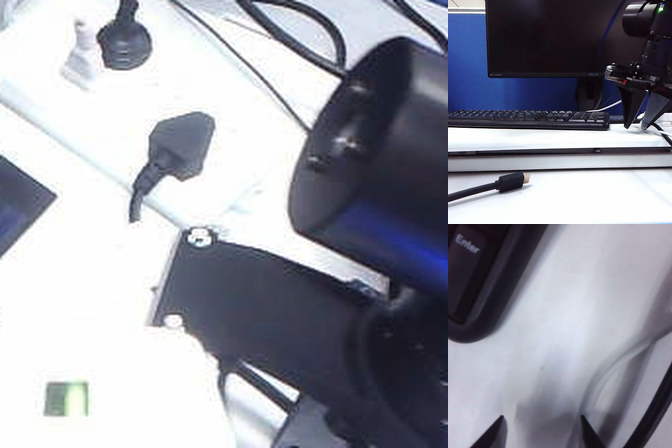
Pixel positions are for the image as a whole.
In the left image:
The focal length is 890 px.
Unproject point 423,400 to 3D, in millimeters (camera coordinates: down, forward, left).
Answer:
(55, 294, -61)

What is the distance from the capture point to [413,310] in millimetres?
298

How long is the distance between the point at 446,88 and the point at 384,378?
0.110 metres

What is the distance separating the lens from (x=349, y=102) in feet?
0.854

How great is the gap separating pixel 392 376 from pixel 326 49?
1.418 feet

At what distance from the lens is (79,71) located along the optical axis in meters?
0.508

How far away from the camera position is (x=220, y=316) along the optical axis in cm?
30.7

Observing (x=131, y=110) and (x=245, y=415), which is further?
(x=131, y=110)

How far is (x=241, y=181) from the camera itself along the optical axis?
0.491 meters

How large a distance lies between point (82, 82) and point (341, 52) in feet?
0.819

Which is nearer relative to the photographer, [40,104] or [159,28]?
[40,104]

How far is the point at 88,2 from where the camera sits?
0.565 metres

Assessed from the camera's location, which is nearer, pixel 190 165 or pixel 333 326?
pixel 333 326

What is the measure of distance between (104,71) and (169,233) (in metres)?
0.108

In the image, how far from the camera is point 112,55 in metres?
0.513

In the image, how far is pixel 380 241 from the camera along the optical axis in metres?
0.239

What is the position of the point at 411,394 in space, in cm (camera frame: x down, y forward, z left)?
(5.4, 29.7, -5.8)
